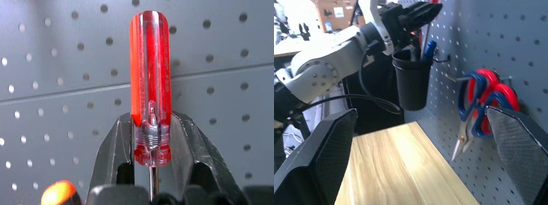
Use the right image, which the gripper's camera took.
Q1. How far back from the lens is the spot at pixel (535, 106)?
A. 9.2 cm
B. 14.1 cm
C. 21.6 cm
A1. C. 21.6 cm

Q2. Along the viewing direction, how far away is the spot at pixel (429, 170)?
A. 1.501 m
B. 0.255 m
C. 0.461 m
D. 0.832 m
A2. C. 0.461 m

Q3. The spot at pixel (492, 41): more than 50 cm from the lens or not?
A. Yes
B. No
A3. B. No

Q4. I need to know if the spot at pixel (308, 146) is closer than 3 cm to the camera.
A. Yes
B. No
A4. B. No

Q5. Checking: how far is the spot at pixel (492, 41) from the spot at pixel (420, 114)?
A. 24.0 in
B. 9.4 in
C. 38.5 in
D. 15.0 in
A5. D. 15.0 in

